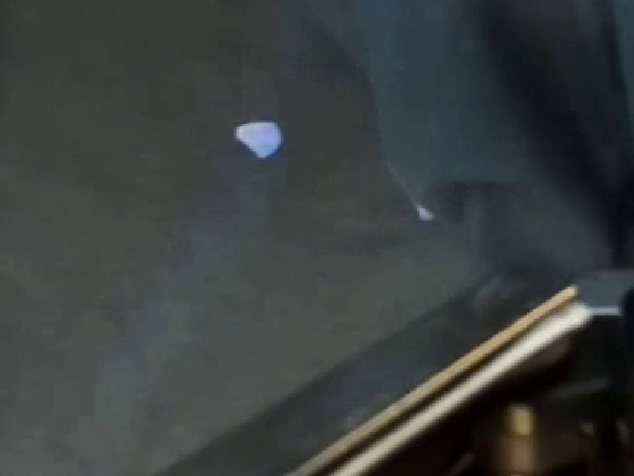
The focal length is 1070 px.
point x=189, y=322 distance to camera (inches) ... 8.1
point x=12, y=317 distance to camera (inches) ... 8.2
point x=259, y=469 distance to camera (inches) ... 4.0
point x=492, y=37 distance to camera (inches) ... 6.6
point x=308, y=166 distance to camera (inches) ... 7.7
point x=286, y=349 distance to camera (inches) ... 8.1
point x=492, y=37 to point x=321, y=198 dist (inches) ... 1.9
